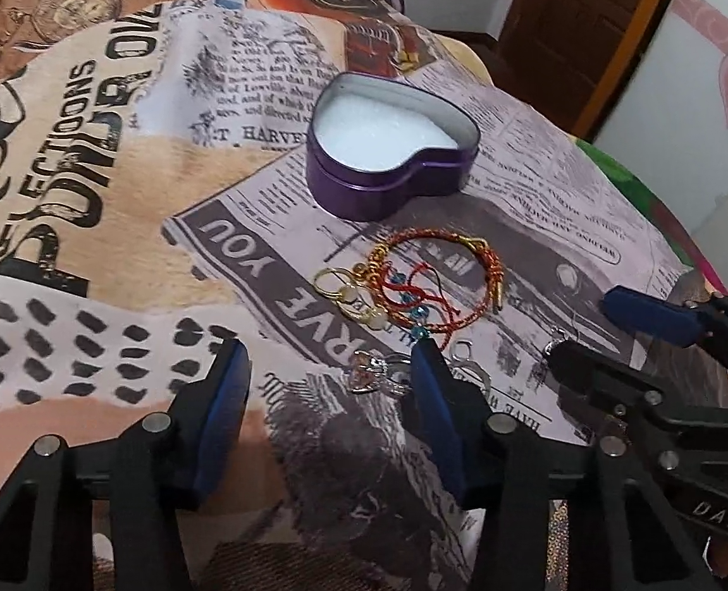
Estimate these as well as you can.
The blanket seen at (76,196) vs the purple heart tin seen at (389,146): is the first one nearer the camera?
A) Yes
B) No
A
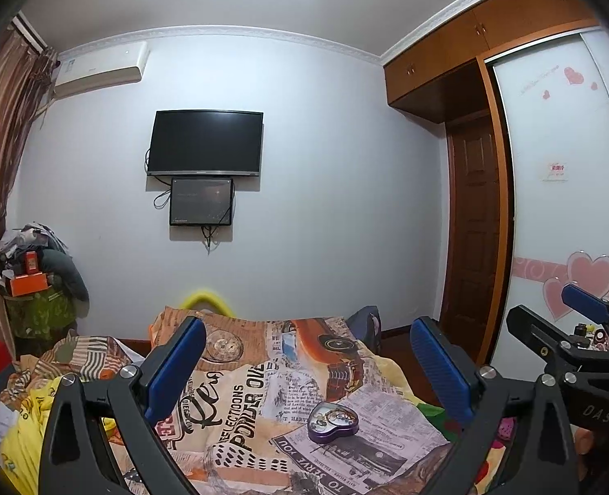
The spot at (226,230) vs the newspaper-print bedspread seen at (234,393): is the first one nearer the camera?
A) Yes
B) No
B
